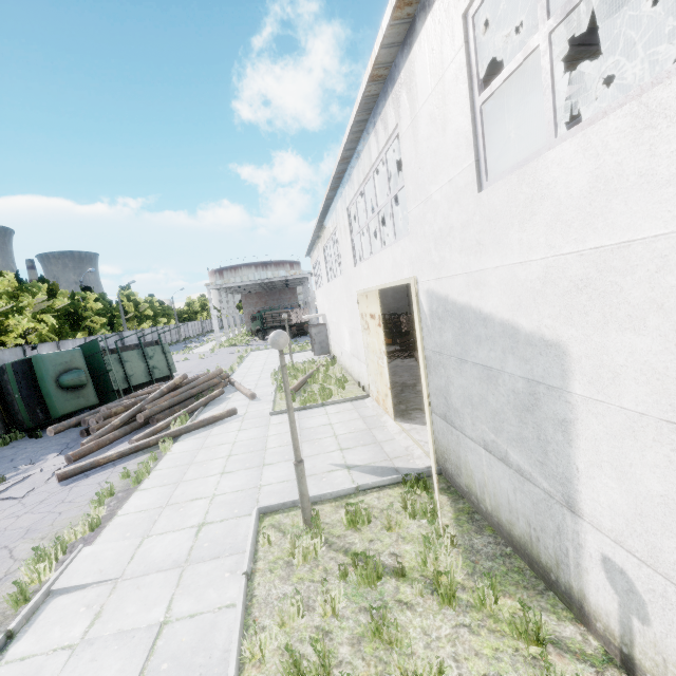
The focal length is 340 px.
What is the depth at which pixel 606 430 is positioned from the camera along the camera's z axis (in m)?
2.99

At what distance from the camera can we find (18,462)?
11.1 metres

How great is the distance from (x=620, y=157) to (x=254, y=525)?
22.2ft

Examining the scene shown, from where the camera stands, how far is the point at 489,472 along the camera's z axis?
5.08 metres

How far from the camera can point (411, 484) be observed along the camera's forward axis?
641cm

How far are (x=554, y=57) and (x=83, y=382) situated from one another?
18.4m

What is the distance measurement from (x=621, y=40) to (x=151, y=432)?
15.0 meters

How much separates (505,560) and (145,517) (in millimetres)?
6662

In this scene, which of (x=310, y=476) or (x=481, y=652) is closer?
(x=481, y=652)

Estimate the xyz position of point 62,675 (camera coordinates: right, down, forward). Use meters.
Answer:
(-3.14, 3.85, 3.85)

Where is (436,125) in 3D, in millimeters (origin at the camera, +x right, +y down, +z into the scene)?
(1477, -3183, 5055)

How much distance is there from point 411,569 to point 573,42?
844 centimetres

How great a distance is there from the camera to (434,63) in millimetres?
4855

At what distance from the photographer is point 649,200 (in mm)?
2379

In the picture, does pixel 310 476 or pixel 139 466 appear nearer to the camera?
pixel 310 476

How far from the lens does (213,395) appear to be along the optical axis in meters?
15.4

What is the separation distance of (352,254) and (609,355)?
10035 millimetres

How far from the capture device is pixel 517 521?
4.57 m

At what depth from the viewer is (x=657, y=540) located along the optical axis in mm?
2693

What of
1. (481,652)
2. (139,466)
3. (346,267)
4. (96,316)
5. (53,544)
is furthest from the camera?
(96,316)

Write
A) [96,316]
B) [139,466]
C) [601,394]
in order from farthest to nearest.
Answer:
[96,316] > [139,466] > [601,394]

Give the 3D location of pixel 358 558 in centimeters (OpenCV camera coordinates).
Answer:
(31, 327, 502)

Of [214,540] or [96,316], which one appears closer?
[214,540]
